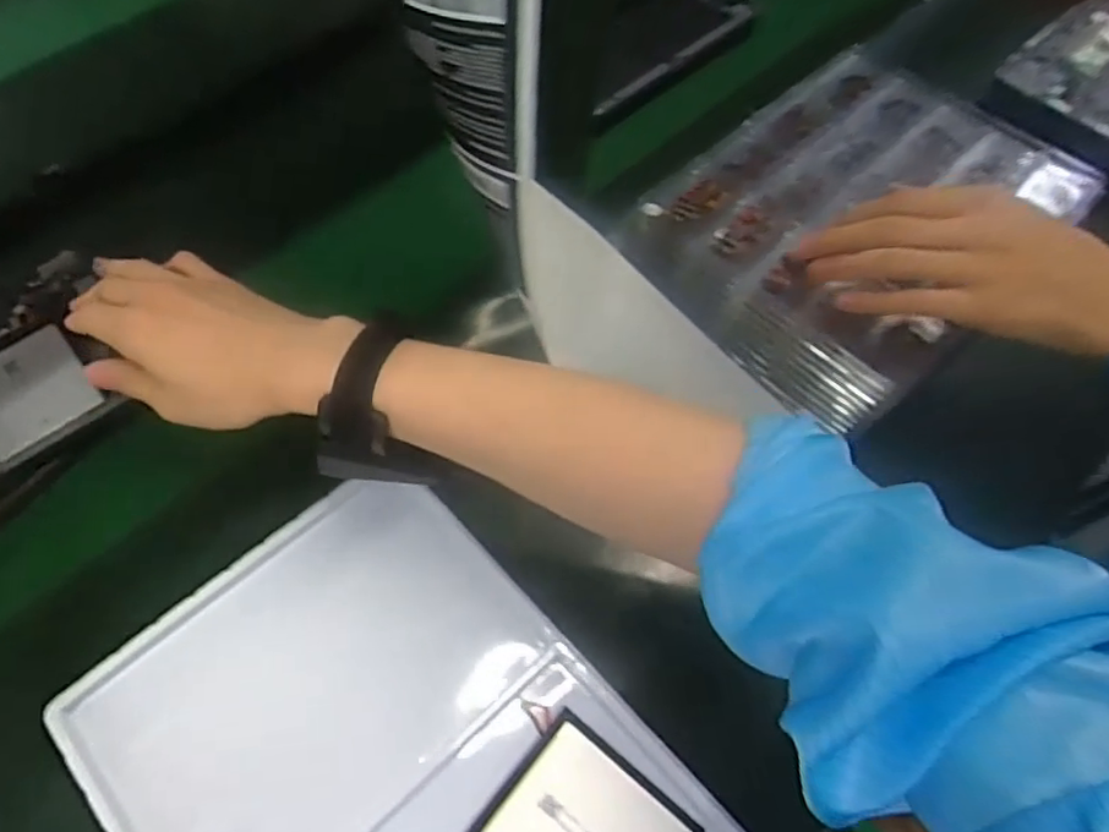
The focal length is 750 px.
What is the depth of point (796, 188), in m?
0.490
